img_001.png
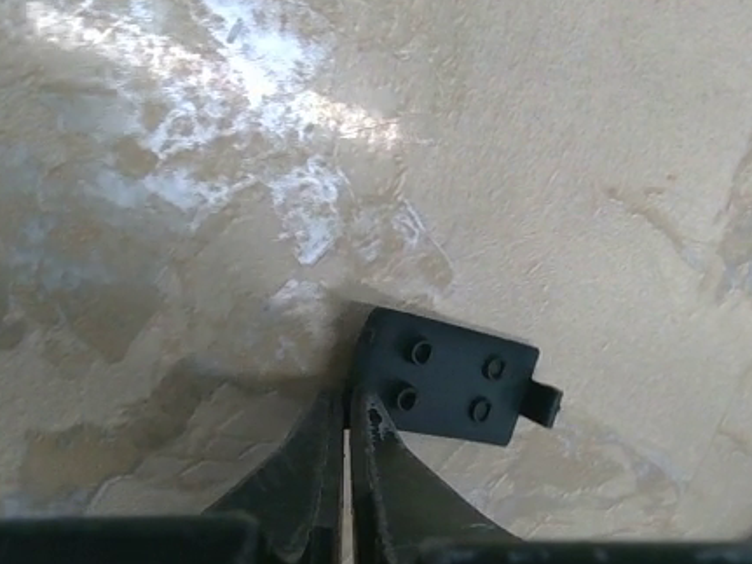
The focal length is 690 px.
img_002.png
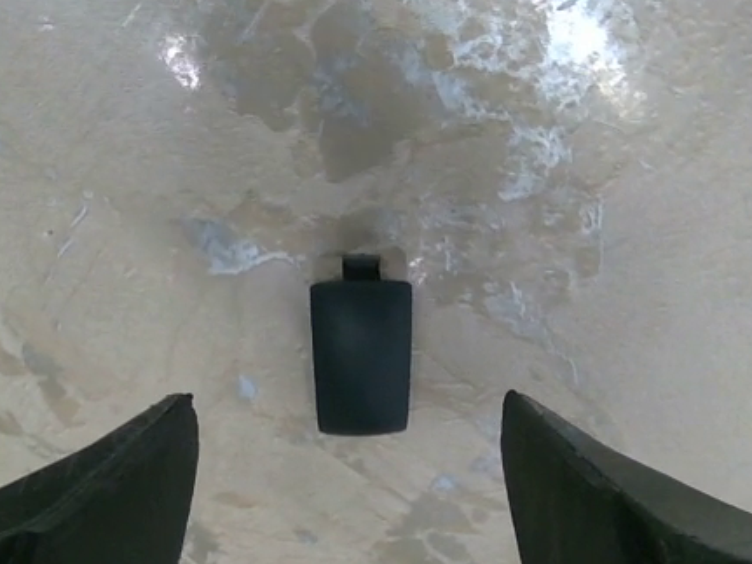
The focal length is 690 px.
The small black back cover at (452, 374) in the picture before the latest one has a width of 2.6 centimetres.
